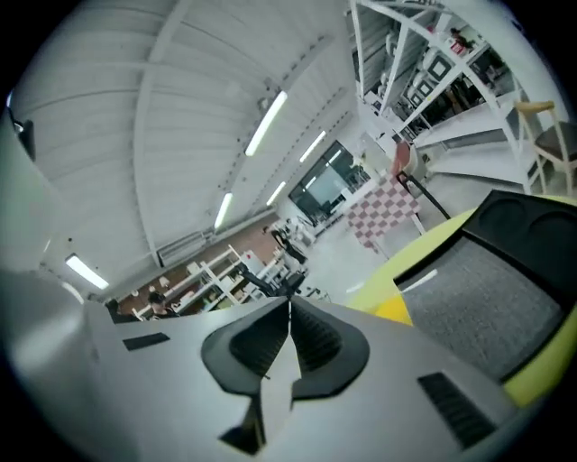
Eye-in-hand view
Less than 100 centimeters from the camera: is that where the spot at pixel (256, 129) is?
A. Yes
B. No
B. No
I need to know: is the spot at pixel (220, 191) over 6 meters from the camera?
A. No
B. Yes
A. No
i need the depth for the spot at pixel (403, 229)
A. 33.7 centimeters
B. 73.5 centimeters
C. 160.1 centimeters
C. 160.1 centimeters
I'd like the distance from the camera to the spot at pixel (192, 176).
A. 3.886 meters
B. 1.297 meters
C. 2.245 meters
C. 2.245 meters
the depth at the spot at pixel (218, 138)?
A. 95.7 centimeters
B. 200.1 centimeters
B. 200.1 centimeters
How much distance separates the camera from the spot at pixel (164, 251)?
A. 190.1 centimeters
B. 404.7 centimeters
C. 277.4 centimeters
C. 277.4 centimeters
